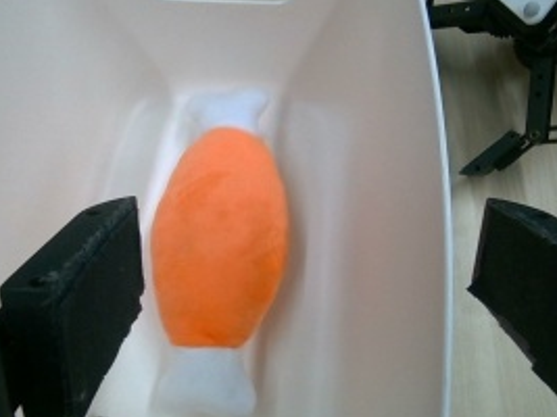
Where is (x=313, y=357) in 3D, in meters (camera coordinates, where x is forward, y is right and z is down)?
(0.258, 0.020, 0.084)

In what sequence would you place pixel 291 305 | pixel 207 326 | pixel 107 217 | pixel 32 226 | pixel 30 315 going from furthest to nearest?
pixel 291 305 > pixel 32 226 > pixel 207 326 > pixel 107 217 > pixel 30 315

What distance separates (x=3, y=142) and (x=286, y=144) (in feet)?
0.555

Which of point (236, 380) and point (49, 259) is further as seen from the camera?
point (236, 380)

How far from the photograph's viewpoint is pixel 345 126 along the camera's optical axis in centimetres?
27.8

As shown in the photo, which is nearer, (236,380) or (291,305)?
(236,380)

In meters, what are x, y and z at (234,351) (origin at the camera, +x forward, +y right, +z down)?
(0.218, -0.021, 0.069)

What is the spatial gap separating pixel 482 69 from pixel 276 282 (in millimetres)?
238

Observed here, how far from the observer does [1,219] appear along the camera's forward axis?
0.221 meters

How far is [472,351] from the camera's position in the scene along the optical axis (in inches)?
10.31

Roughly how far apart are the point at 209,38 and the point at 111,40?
2.36 inches

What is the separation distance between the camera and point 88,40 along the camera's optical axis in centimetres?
25.7

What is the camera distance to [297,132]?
31.0cm

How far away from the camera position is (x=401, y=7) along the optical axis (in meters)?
0.188

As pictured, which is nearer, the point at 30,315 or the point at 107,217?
the point at 30,315

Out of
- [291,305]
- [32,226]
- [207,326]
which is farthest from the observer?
[291,305]

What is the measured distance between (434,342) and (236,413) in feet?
0.388

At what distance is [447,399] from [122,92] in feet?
0.874

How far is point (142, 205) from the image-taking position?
11.54 inches

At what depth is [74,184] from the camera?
271 millimetres

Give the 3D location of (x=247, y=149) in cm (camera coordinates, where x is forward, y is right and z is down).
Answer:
(25.5, -1.8, -3.4)

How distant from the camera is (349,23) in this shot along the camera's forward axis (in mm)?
245

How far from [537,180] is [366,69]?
6.09 inches
